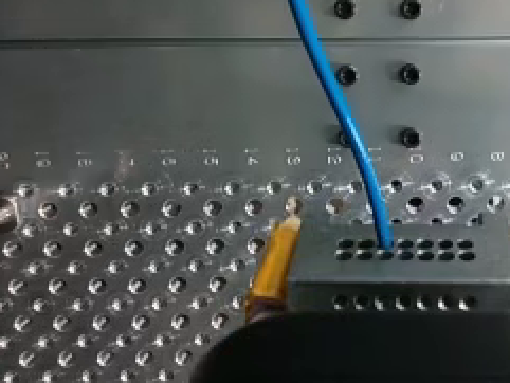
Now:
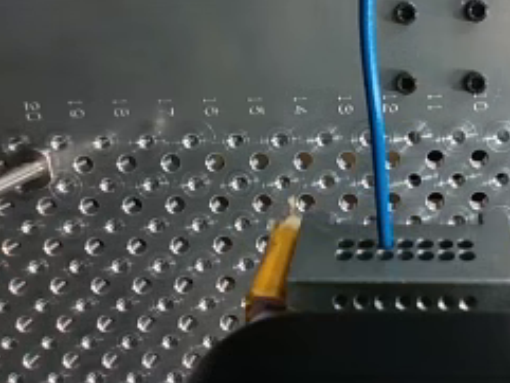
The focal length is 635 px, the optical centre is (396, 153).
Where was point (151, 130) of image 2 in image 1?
[112, 178]
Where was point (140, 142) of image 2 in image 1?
[102, 190]
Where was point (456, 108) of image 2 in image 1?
[394, 160]
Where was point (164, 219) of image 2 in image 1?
[123, 260]
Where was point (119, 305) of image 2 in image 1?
[80, 341]
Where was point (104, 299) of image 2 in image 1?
[66, 335]
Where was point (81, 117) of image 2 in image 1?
[47, 166]
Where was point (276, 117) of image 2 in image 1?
[229, 167]
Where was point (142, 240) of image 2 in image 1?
[103, 280]
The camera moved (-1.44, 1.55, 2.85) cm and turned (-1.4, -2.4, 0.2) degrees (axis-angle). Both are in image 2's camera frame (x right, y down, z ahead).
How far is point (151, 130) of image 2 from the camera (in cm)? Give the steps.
Same point in image 1: (112, 178)
Lens distortion: small
Without the rotation = (112, 178) rotated by (1.4, 2.4, -0.2) degrees = (144, 163)
Shift in y = 163 − 130 = 33 px
Pixels from centre = 163 − 153 = 10 px
Depth = (focal length × move down − pixels from centre × move ahead) ÷ shift = (635 × 1.55 − 10 × 2.85) ÷ 33 = (984.25 − 28.5) ÷ 33 = 955.75 ÷ 33 = 29.0 cm
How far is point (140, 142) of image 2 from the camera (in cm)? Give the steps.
Same point in image 1: (102, 190)
Lens distortion: small
Without the rotation = (102, 190) rotated by (1.4, 2.4, -0.2) degrees = (134, 175)
Shift in y = 175 − 142 = 33 px
Pixels from centre = 175 − 153 = 22 px
Depth = (focal length × move down − pixels from centre × move ahead) ÷ shift = (635 × 1.55 − 22 × 2.85) ÷ 33 = (984.25 − 62.7) ÷ 33 = 921.55 ÷ 33 = 27.9 cm
